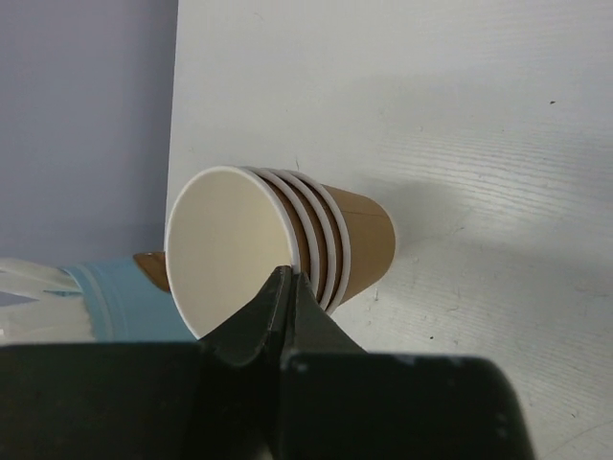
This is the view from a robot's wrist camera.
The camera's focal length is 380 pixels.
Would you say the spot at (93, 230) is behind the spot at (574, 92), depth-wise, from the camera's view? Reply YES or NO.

YES.

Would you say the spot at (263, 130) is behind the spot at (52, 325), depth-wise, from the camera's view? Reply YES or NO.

YES.

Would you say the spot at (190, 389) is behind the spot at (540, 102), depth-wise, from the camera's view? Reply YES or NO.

NO.

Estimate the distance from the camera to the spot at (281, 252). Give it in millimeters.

218

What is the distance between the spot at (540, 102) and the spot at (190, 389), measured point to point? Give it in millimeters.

267

